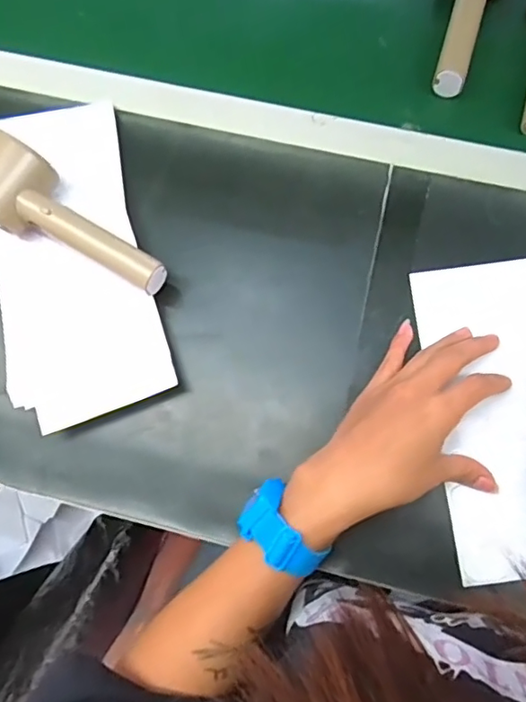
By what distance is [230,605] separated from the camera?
1.096 ft

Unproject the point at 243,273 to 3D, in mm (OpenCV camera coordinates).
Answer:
(-15, -62, 438)

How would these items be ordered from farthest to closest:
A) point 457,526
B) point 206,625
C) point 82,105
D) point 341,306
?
1. point 82,105
2. point 341,306
3. point 457,526
4. point 206,625

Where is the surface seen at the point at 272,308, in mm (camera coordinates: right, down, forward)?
(8, -33, 431)

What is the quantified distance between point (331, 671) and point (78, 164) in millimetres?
394

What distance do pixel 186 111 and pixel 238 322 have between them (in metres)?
0.185

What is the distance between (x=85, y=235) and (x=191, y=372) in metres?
0.124

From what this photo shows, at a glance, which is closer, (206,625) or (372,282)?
(206,625)

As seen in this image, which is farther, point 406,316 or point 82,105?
point 82,105

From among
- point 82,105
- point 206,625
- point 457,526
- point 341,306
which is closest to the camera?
point 206,625

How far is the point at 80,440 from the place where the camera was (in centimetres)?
42.1

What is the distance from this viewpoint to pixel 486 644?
0.285 meters

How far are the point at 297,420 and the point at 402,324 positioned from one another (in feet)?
0.344

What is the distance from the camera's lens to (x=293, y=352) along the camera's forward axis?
0.420 metres

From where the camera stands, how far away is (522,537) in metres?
0.372

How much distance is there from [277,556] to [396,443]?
0.313ft

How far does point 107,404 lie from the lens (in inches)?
15.94

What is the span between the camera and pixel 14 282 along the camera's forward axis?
42.7 cm

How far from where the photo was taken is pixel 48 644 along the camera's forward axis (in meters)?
0.505

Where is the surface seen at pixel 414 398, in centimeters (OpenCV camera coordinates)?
(9.6, 3.0, 34.8)

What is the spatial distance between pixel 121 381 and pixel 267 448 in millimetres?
116

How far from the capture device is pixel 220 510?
40.0 centimetres

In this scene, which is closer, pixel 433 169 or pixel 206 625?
pixel 206 625
